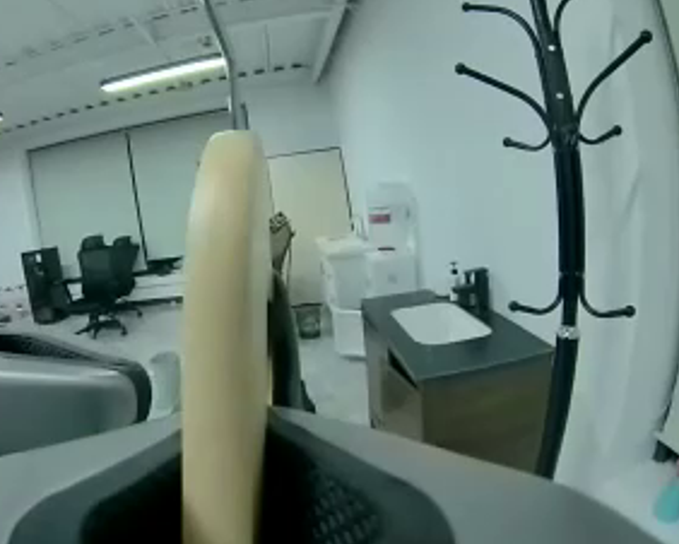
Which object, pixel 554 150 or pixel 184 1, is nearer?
pixel 554 150

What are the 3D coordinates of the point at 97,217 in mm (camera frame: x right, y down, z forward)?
(-3106, -658, 3981)

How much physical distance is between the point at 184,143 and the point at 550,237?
4.177 m

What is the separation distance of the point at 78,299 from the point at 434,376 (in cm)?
418.7

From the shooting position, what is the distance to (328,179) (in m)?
4.041

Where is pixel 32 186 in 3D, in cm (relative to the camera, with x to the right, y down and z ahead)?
(-405.1, -107.9, 364.1)

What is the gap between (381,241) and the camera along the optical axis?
2.370 m

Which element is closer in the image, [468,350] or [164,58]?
[468,350]

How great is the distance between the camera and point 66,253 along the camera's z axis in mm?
3975

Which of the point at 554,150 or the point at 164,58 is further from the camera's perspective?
the point at 164,58

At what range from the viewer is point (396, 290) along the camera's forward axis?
7.728 ft

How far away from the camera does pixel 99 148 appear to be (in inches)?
148.78

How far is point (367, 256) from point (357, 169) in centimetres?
138.9

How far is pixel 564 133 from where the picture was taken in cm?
64.8

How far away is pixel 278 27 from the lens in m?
2.830

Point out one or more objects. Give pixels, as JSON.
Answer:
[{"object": "wooden hanger", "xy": [227, 381]}]

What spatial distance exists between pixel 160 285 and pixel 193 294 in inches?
186.53

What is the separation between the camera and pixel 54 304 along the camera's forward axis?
3.542 meters
